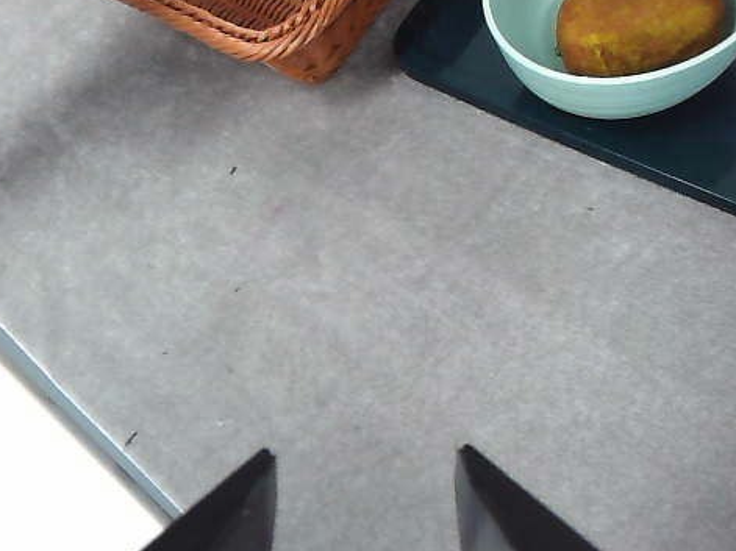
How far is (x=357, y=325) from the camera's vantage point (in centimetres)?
33.9

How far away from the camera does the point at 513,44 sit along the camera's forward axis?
0.33 meters

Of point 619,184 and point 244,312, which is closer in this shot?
point 619,184

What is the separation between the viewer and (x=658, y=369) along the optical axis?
29.0 centimetres

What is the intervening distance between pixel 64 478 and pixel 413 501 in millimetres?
182

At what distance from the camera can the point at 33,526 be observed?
0.35m

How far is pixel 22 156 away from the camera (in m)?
0.47

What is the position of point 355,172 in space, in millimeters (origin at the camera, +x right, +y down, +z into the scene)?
(-7, -55, 379)

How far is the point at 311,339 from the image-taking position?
34.3 centimetres

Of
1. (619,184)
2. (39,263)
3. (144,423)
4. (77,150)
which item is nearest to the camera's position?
(619,184)

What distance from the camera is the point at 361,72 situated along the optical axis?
40.9 cm

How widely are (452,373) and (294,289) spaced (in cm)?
9.5

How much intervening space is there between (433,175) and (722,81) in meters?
0.14

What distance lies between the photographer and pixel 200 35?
37.2 cm

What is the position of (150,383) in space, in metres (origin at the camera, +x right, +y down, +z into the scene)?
(-0.112, 0.056, 0.362)

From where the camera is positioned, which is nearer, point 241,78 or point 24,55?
point 241,78

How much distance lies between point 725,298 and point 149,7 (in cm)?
32.8

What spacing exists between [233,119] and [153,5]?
0.240ft

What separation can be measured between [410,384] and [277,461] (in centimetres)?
7.1

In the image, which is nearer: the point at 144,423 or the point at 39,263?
the point at 144,423

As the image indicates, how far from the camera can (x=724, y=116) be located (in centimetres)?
32.6

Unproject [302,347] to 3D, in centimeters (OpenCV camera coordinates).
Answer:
(-3.2, 3.5, 34.3)

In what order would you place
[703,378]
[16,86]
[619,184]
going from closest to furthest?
[703,378] → [619,184] → [16,86]
